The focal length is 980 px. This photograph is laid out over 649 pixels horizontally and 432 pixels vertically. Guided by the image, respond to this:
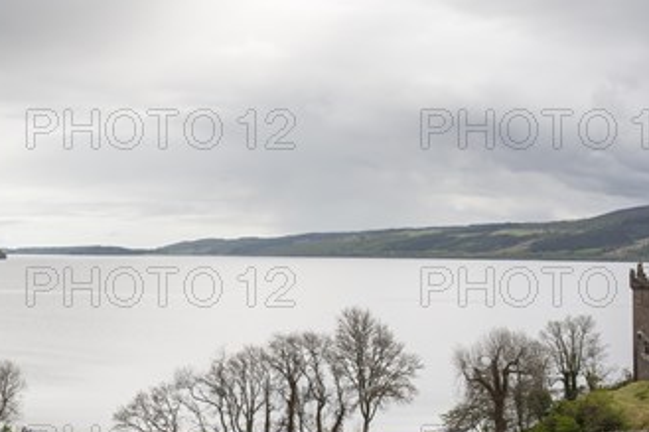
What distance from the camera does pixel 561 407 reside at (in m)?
79.0

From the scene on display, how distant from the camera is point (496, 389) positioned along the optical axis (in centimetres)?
7839

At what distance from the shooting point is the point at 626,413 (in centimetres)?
8014

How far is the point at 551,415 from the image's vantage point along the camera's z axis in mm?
79317
